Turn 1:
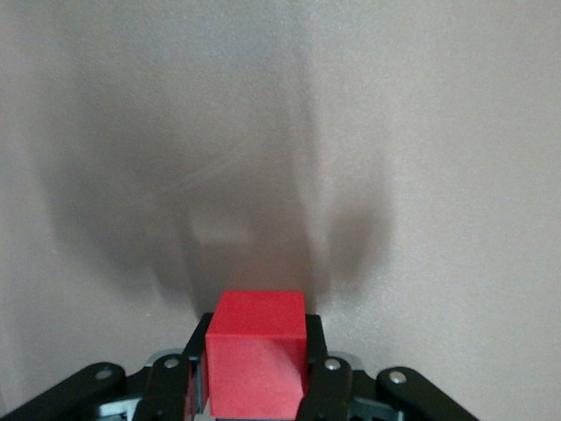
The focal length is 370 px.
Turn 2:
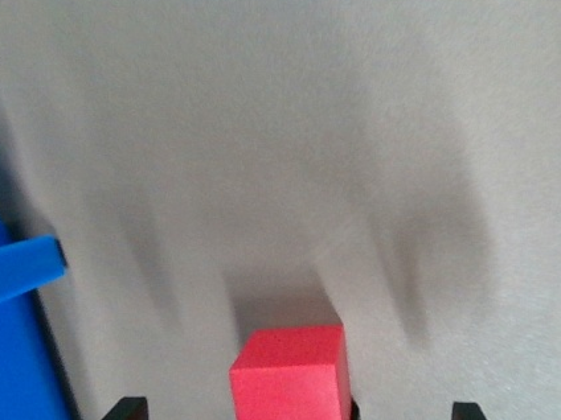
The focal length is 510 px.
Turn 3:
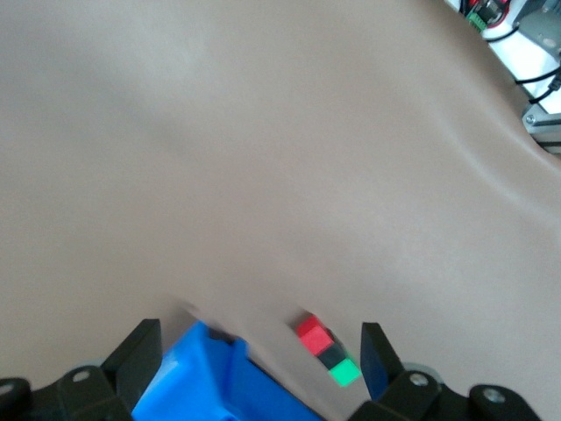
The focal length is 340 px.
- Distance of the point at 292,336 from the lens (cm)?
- 48.6cm.
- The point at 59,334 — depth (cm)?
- 47.4cm.
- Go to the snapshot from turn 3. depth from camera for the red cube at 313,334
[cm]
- 46.1cm.
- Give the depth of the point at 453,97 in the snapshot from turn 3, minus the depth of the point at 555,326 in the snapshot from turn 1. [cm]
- 27.5cm.
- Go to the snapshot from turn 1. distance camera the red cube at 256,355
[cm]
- 13.1cm.
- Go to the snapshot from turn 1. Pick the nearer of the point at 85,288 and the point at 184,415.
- The point at 184,415.
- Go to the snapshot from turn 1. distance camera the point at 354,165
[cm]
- 15.2cm.
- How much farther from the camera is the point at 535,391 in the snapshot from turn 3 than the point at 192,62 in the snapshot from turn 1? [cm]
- 36.1cm.
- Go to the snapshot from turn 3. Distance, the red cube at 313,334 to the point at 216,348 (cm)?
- 13.0cm.
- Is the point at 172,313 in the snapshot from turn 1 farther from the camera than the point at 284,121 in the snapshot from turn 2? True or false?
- False.
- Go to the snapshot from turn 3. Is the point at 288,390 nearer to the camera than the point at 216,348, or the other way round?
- The point at 216,348.
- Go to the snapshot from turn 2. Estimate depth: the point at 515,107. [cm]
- 17.6cm.
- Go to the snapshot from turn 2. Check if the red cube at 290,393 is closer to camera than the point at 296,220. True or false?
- True.
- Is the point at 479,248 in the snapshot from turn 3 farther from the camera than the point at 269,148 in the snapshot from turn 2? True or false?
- True.
